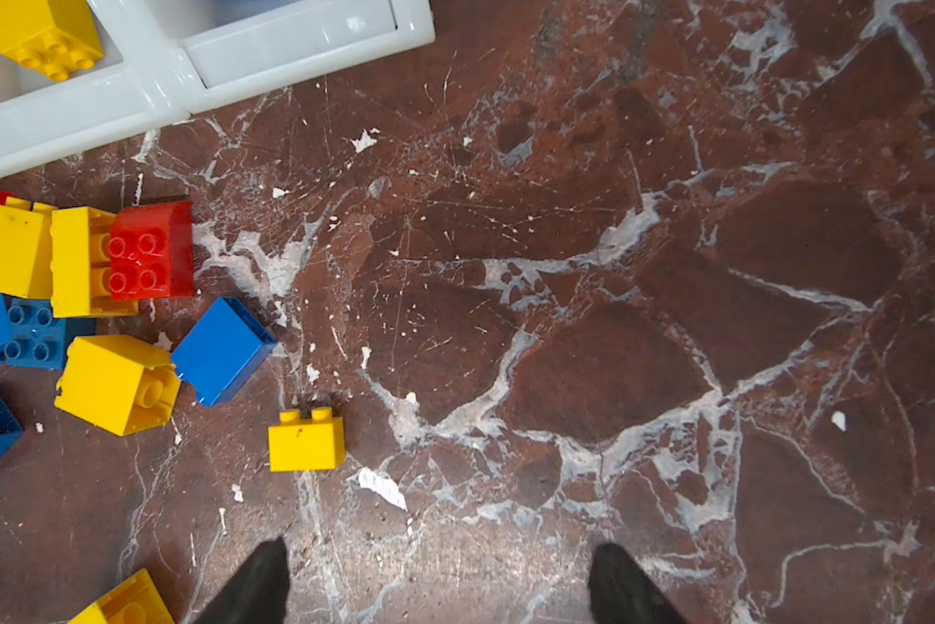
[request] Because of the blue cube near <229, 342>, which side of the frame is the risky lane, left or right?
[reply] Left
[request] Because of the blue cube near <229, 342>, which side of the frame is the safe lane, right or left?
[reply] Right
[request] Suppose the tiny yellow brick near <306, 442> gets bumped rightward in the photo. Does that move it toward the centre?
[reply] Yes
